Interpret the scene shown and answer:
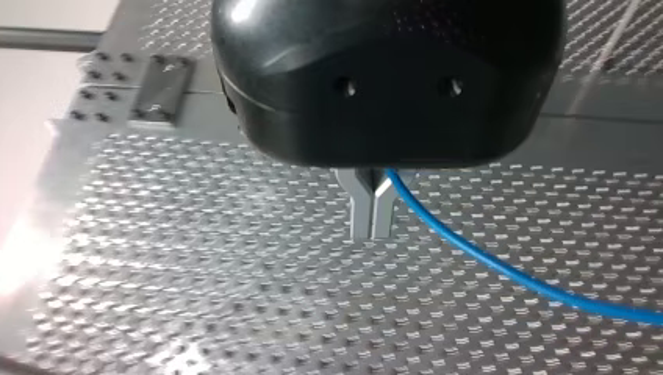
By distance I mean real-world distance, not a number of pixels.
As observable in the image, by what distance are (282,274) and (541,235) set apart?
24.1cm

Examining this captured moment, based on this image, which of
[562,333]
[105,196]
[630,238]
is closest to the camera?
[562,333]

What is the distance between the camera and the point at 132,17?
0.604m

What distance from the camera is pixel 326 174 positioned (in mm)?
480

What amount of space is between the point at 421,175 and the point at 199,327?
9.92 inches

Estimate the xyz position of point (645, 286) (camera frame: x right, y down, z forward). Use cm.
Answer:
(26.6, 7.3, 41.2)

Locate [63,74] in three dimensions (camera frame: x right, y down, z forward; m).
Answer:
(-0.345, -0.162, 0.601)

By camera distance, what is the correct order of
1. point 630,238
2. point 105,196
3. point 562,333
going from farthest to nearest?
point 105,196 → point 630,238 → point 562,333

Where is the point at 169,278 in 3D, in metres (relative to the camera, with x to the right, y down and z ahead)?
(-0.152, 0.070, 0.432)

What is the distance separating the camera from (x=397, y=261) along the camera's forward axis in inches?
17.01

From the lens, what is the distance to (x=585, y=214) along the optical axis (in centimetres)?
44.7

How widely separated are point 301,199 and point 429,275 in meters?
0.143

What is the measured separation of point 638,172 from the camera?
0.468 m

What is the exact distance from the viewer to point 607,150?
0.481 m

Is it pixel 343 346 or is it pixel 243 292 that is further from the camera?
pixel 243 292

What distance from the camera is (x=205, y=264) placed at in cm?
43.7

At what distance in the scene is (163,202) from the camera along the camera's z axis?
471 millimetres

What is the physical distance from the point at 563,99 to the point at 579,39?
9.8 cm

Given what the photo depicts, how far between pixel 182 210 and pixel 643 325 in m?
0.423

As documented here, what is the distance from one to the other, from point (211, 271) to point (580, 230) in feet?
1.118

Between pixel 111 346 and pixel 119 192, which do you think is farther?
pixel 119 192

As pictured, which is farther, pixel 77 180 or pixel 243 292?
pixel 77 180

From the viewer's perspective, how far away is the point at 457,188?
466mm
